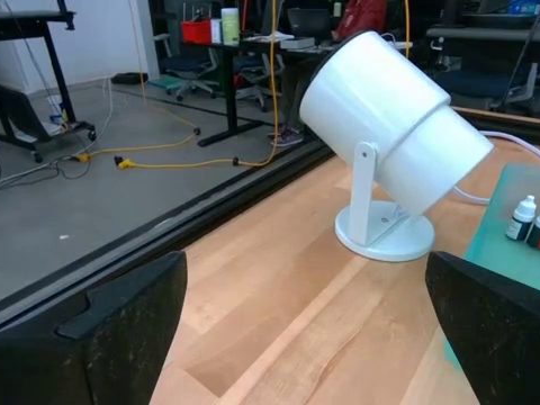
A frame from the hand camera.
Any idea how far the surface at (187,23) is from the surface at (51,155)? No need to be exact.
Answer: About 1.2 meters.
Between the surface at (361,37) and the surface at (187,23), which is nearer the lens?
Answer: The surface at (361,37).
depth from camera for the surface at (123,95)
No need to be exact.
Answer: About 3.7 meters.
